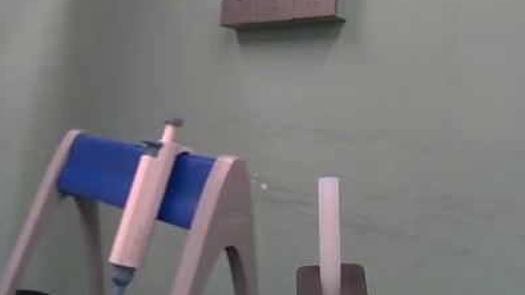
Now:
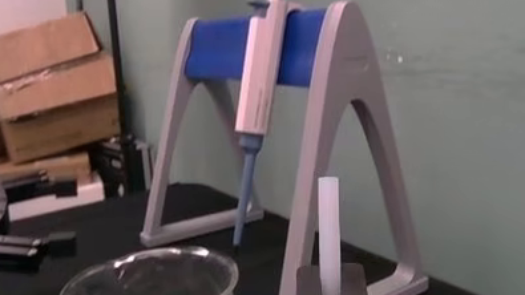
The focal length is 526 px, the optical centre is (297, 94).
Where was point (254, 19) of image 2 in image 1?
[145, 157]
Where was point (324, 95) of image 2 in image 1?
[203, 241]
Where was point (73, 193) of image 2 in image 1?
out of view
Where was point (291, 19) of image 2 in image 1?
[180, 160]
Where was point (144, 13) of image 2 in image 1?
[2, 88]
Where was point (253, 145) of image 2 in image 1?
[124, 278]
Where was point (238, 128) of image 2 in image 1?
[113, 259]
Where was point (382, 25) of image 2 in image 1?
[252, 152]
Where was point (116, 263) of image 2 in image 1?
out of view
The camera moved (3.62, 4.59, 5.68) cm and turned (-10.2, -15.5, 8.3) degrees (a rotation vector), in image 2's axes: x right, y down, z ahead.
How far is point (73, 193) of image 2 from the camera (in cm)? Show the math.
Same point in image 1: out of view, so can't triangulate
Depth by eye ≈ 46.0 cm
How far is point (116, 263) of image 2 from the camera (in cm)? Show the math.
Same point in image 1: out of view, so can't triangulate
Depth by eye ≈ 31.9 cm
